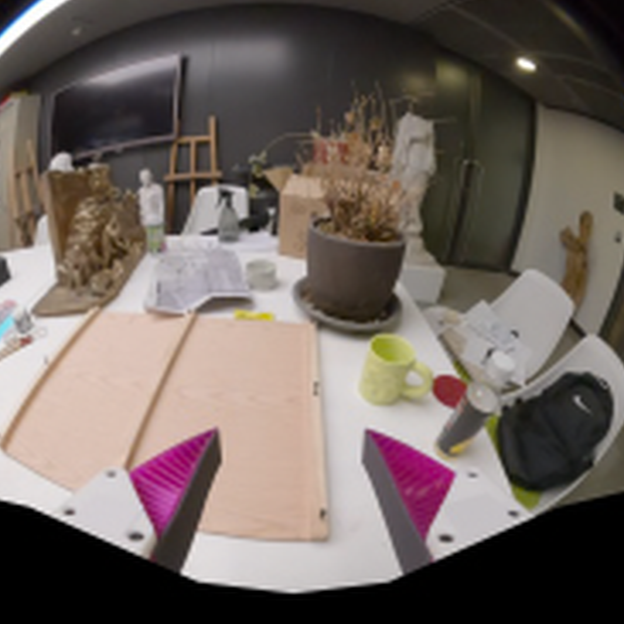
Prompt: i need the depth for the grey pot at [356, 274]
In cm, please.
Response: 59.4 centimetres

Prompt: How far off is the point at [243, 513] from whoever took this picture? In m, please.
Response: 0.296 metres

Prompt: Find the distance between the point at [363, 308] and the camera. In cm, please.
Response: 64.7 centimetres

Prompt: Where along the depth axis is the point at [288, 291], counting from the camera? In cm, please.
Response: 79.6 centimetres

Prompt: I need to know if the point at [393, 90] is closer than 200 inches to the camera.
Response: yes

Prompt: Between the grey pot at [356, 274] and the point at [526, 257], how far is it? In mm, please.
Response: 3994 millimetres

